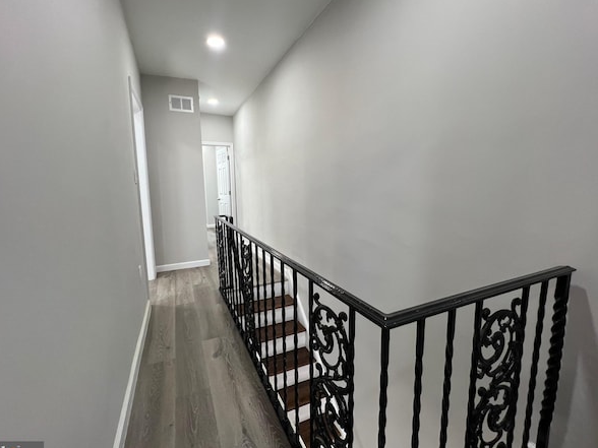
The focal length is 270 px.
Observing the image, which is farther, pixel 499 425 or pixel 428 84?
pixel 428 84

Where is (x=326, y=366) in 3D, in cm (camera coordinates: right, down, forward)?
(10, 53, 102)

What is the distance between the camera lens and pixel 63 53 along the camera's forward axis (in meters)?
0.97

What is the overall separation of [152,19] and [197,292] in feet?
9.35

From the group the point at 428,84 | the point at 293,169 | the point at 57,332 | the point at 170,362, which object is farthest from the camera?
the point at 293,169

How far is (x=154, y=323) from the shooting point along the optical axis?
2.59 meters

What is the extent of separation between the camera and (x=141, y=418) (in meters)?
1.56

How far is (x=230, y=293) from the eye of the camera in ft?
9.05

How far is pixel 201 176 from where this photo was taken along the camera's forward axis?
4.13m

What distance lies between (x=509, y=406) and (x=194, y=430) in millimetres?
1512

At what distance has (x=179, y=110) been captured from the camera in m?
3.88

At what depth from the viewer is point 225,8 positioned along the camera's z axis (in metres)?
2.31

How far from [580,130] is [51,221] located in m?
1.82

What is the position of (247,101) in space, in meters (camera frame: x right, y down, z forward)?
(-0.87, -2.06, 4.55)

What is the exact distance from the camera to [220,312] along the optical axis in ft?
9.26

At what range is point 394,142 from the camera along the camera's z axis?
1.80m

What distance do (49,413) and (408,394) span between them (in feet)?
6.37

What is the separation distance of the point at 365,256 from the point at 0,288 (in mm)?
1957

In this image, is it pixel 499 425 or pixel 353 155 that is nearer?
pixel 499 425

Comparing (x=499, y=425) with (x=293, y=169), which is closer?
(x=499, y=425)

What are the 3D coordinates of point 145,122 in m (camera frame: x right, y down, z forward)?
(-2.13, -1.41, 3.72)

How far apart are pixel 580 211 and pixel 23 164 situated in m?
1.79

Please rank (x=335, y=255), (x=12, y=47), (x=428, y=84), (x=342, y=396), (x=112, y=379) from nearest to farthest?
(x=12, y=47) → (x=342, y=396) → (x=112, y=379) → (x=428, y=84) → (x=335, y=255)
